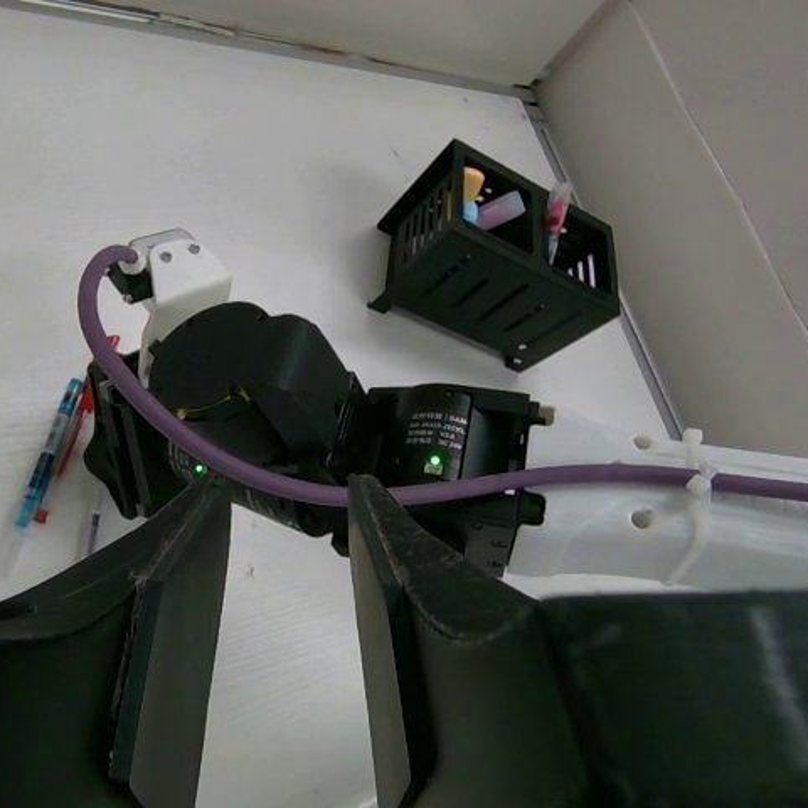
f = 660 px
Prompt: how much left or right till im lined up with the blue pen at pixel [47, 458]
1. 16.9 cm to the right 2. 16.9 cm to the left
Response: 2

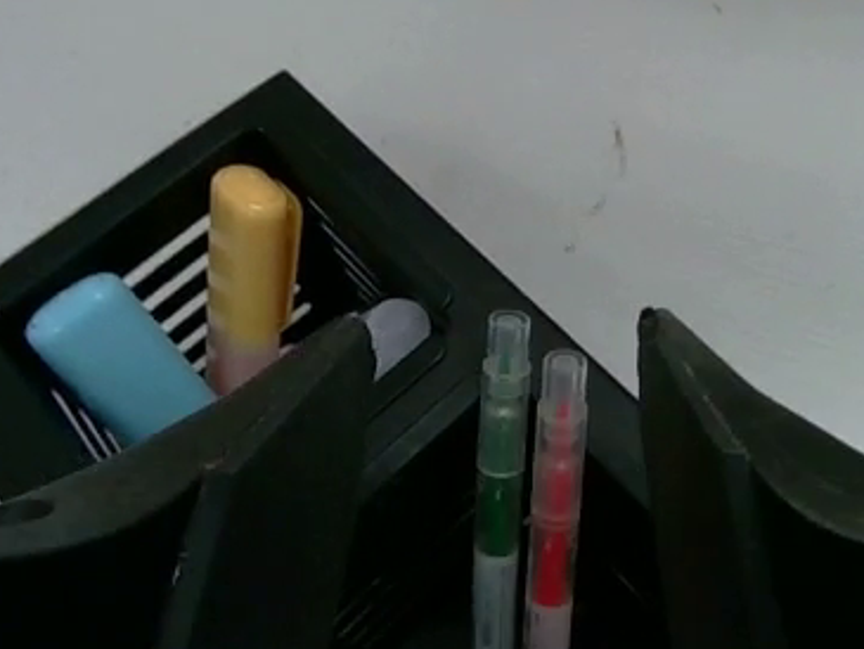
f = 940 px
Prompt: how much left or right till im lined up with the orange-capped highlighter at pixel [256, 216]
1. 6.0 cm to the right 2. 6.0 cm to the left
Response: 2

